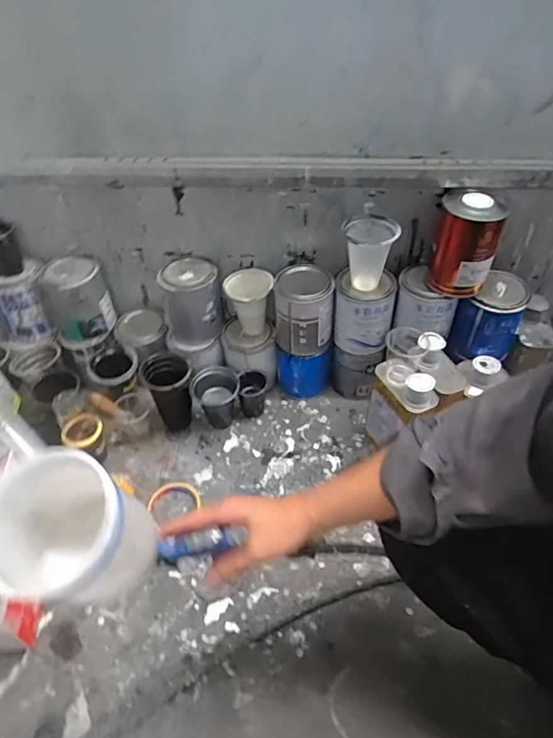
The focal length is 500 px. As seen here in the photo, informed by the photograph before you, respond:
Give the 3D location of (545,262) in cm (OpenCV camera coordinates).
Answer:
(48.1, -19.0, 89.6)

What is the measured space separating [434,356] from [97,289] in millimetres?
636

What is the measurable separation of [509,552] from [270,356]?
593mm

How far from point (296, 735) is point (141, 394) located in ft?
2.062

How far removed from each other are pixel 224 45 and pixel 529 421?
60.7cm

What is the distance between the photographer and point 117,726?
0.660 m

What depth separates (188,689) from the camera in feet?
2.288

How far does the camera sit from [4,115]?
0.797m

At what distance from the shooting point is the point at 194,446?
3.226ft

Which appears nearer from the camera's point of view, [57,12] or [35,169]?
[57,12]

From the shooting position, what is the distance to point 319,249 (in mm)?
941

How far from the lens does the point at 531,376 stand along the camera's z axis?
43.5 centimetres

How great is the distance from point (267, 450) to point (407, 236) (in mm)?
473

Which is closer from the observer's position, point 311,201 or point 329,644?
point 329,644

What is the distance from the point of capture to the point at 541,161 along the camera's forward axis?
30.30 inches

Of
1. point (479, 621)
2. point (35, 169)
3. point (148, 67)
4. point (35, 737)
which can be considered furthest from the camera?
point (35, 169)

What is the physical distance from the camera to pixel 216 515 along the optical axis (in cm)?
49.6

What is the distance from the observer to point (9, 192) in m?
0.885

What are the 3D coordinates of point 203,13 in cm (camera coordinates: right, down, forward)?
(-9.0, -43.8, 61.8)

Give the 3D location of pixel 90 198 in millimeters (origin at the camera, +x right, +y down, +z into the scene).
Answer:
(-329, -302, 887)

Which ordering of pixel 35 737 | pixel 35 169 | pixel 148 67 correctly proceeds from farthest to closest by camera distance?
pixel 35 169 > pixel 148 67 > pixel 35 737

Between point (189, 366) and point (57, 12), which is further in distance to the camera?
point (189, 366)

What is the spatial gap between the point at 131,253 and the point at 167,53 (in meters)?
0.374
